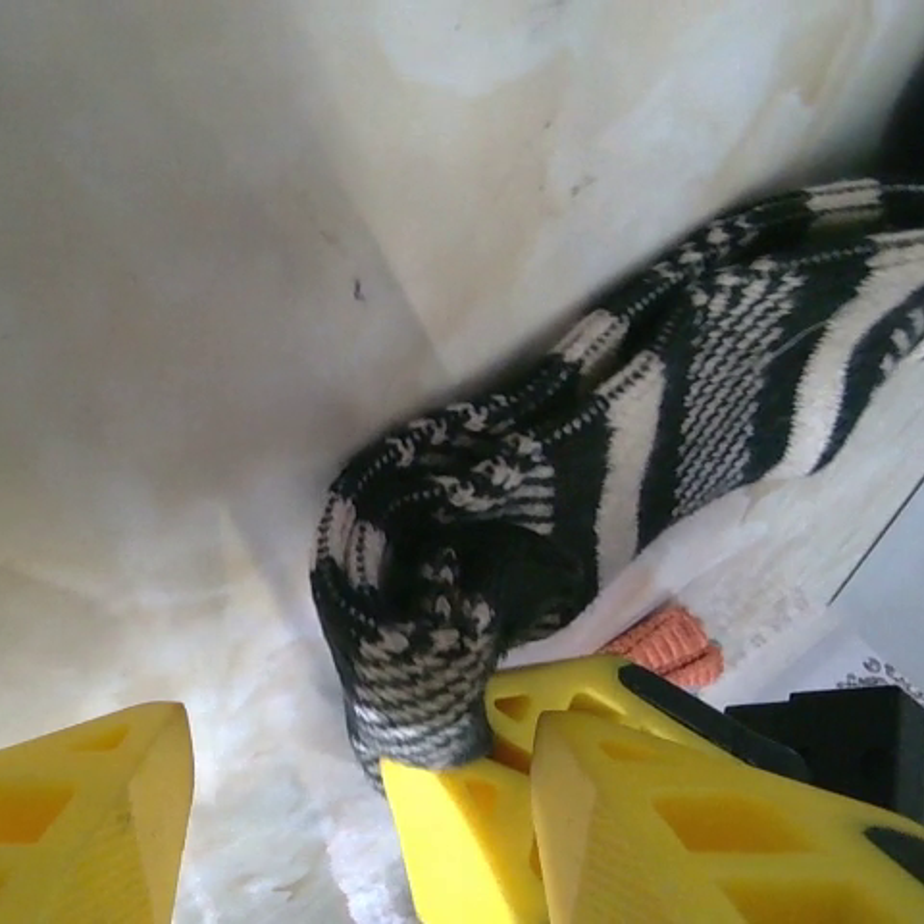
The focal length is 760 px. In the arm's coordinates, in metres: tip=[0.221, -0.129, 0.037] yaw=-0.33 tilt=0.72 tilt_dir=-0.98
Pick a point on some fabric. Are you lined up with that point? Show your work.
Fabric: at (726, 370)
Going straight down, the gripper lands at: (258, 592)
Gap right in the picture ≈ 0.078 m
Gap up in the picture ≈ 0.013 m
Picture right, in the arm's axes = (cos(yaw), sin(yaw)) = (cos(-0.33), sin(-0.33)) = (0.946, -0.324)
Picture up, in the arm's axes = (-sin(yaw), cos(yaw)) = (0.324, 0.946)
Move = gap right × picture right + gap up × picture up = 0.078 × (0.946, -0.324) + 0.013 × (0.324, 0.946) = (0.078, -0.013) m
New position = tip + move = (0.221, -0.129) + (0.078, -0.013) = (0.299, -0.142) m
Length of the move = √(0.078² + (-0.013)²) = 0.079 m
Lined up (within 0.02 m)? 0.079 ≥ 0.02, so no
